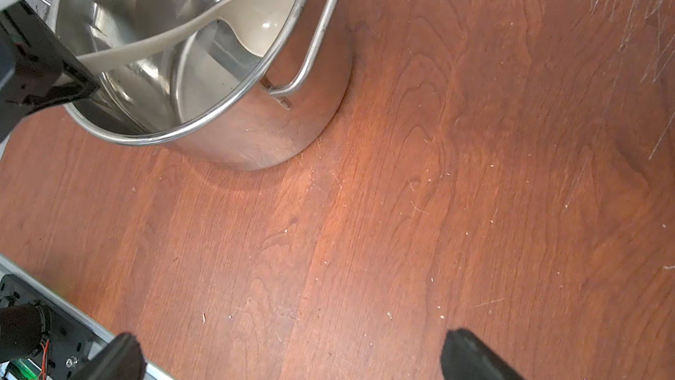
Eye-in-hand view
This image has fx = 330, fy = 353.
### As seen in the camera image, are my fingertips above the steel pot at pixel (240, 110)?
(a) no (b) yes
(a)

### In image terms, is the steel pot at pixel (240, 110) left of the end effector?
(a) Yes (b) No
(a)

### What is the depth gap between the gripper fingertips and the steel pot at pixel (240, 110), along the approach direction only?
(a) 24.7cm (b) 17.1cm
(b)

